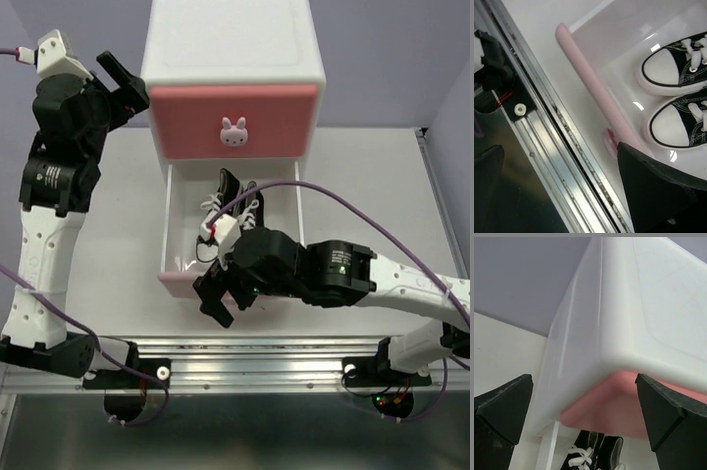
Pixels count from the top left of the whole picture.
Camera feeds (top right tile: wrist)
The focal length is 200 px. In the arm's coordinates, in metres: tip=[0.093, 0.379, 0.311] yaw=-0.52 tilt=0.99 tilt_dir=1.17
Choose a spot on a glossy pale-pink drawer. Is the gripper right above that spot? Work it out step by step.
Glossy pale-pink drawer: pixel (590, 79)
Going straight down, the gripper lands at: (589, 144)
Gap right in the picture ≈ 0.021 m
Gap up in the picture ≈ 0.065 m
Picture right, in the arm's axes = (cos(yaw), sin(yaw)) = (cos(-0.52), sin(-0.52)) = (0.868, -0.497)
Picture up, in the arm's axes = (-sin(yaw), cos(yaw)) = (0.497, 0.868)
Move = gap right · picture right + gap up · picture up = 0.021 · (0.868, -0.497) + 0.065 · (0.497, 0.868) = (0.051, 0.046) m
New position = tip + move = (0.093, 0.379) + (0.051, 0.046) = (0.144, 0.425) m
Distance to move = √(0.051² + 0.046²) = 0.069 m
Lined up (within 0.02 m)? 0.069 ≥ 0.02, so no
